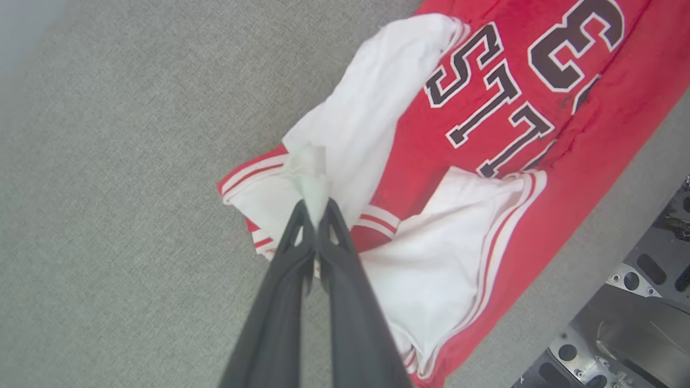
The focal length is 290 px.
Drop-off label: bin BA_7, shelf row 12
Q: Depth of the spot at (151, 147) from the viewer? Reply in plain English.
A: About 217 millimeters.
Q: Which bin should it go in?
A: BA_7
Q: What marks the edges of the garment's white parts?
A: Red and white stripes
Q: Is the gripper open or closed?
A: Closed
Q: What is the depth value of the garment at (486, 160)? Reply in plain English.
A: Roughly 213 millimeters from the viewpoint.
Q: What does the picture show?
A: A robot gripper is over a red and white garment with lettering, lying on a grey surface with metal parts visible at the right edge.
